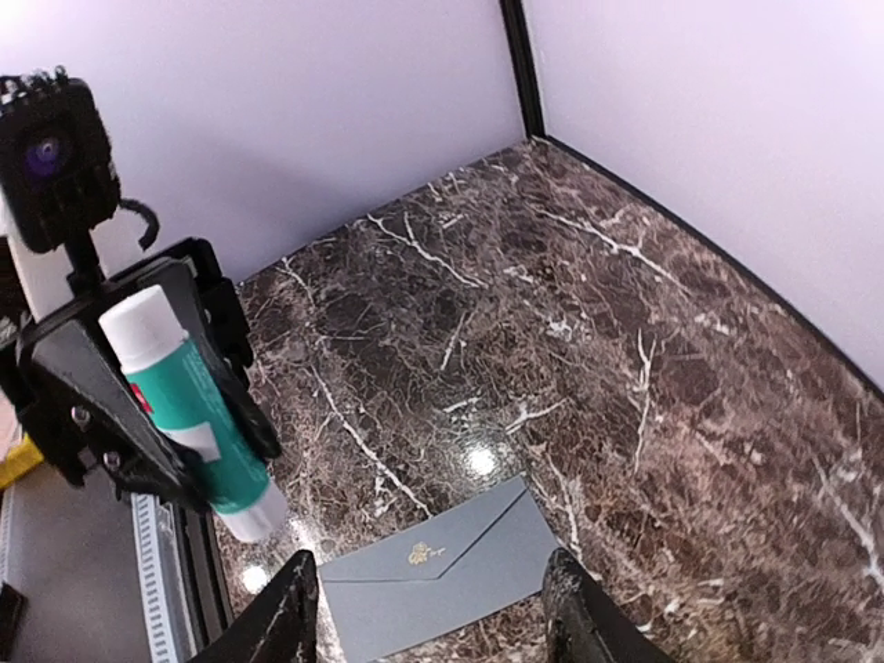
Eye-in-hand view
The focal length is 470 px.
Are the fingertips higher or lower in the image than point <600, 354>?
Lower
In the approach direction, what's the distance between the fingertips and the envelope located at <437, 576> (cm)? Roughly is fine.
19 centimeters
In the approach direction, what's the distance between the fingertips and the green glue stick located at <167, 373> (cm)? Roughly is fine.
2 centimeters
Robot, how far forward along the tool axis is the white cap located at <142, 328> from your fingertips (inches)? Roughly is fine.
1 inch
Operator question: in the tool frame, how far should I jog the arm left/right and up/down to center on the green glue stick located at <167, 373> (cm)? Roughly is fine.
6 centimeters to the left, 4 centimeters up
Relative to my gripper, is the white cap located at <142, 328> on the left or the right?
Left
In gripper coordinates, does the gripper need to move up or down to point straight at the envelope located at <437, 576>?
Down
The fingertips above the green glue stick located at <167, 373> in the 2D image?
No
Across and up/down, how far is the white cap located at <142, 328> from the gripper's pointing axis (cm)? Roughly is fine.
7 centimeters to the left, 5 centimeters up
